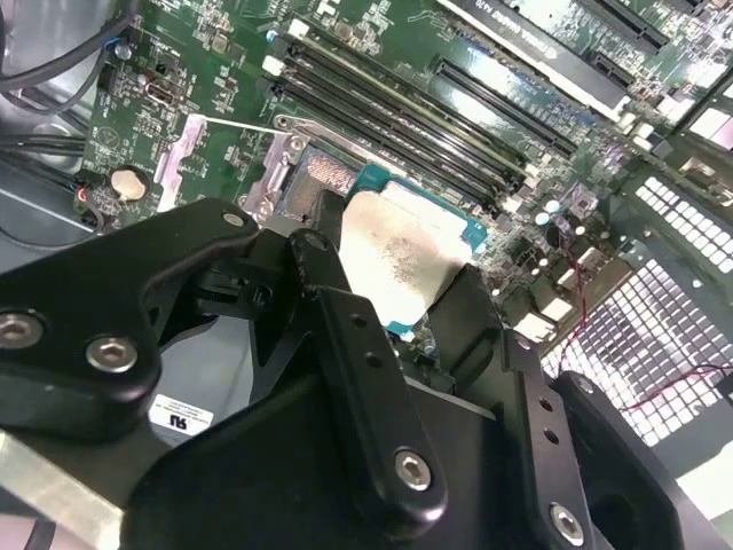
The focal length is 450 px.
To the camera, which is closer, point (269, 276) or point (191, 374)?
point (269, 276)

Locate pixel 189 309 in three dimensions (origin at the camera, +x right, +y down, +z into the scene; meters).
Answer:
(-0.038, 0.008, 0.098)

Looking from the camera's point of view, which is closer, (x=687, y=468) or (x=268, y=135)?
(x=687, y=468)

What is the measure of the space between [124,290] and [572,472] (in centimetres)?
8.1

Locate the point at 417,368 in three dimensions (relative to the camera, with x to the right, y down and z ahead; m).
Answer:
(0.041, 0.074, 0.350)

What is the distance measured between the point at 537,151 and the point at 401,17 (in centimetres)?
10.4

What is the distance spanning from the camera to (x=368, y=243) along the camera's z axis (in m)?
0.140

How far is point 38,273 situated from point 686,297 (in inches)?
10.15

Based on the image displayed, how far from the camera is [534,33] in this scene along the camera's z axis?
0.163 metres

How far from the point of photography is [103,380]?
0.187 feet

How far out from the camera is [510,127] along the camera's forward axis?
25.0 cm

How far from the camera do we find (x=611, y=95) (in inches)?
6.83

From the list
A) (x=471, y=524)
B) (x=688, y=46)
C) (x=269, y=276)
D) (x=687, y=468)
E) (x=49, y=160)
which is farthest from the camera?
(x=49, y=160)

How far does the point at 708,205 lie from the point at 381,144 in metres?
0.162

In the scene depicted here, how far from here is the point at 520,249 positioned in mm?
293

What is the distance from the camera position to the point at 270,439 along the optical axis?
0.066 metres

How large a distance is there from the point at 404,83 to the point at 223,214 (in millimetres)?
168

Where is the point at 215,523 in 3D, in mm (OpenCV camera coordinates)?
(-17, 29, 53)

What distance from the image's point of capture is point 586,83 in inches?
6.73

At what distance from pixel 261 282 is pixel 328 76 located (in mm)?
169

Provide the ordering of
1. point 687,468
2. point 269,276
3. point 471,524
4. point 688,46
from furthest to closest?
point 688,46 → point 687,468 → point 269,276 → point 471,524

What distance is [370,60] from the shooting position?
233 mm

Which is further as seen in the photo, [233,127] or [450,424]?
[233,127]
